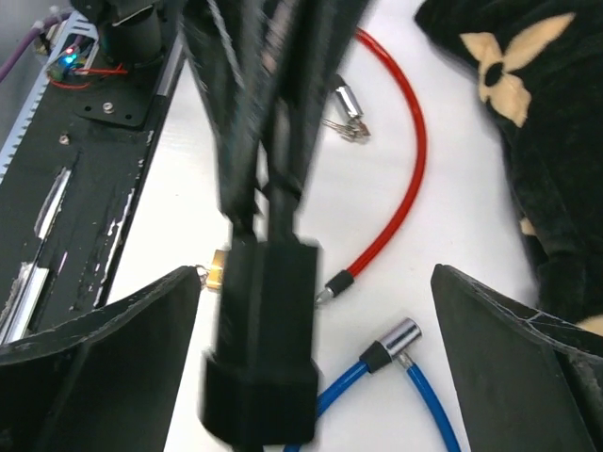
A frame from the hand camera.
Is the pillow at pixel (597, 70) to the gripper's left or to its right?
right
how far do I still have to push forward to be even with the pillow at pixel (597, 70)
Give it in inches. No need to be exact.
11
